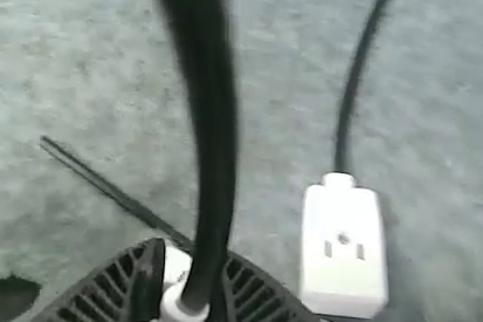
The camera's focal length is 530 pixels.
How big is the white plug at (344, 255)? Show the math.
Physical size ≈ 5.9 cm
Endpoints: (343, 315), (347, 174)
Apparent size = sqrt((347 - 343)^2 + (315 - 174)^2) = 141 px
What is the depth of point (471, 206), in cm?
22.7
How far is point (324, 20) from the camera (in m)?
0.27
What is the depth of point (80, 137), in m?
0.26
